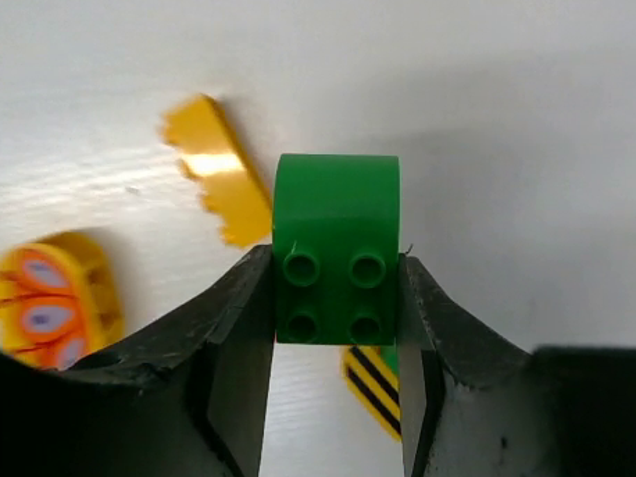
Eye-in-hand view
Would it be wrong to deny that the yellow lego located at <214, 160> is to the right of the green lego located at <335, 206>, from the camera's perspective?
no
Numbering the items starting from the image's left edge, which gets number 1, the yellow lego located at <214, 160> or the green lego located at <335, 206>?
the yellow lego
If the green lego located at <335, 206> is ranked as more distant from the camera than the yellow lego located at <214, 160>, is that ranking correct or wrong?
wrong
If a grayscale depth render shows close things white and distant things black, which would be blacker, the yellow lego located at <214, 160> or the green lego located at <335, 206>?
the yellow lego
